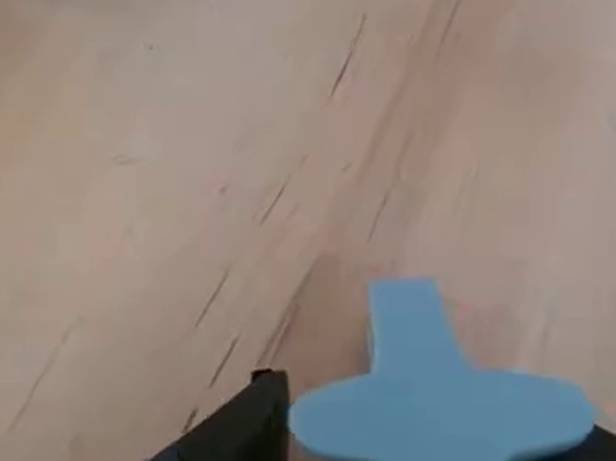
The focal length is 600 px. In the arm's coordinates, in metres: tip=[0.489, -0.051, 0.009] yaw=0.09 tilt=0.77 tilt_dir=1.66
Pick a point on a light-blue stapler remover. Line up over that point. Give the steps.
Light-blue stapler remover: at (436, 432)
Spot straight below the gripper: (384, 403)
Offset right in the image ≈ 0.003 m
Offset up in the image ≈ -0.013 m
Image right, in the arm's axes = (cos(yaw), sin(yaw)) = (cos(0.09), sin(0.09)) = (0.996, 0.090)
Image up, in the arm's axes = (-sin(yaw), cos(yaw)) = (-0.090, 0.996)
Move = offset right · image right + offset up · image up = 0.003 · (0.996, 0.090) + (-0.013) · (-0.090, 0.996) = (0.004, -0.013) m
New position = tip + move = (0.489, -0.051) + (0.004, -0.013) = (0.493, -0.064) m
Length of the move = √(0.004² + (-0.013)²) = 0.014 m
Already lined up (within 0.02 m)? 0.014 < 0.02, so yes
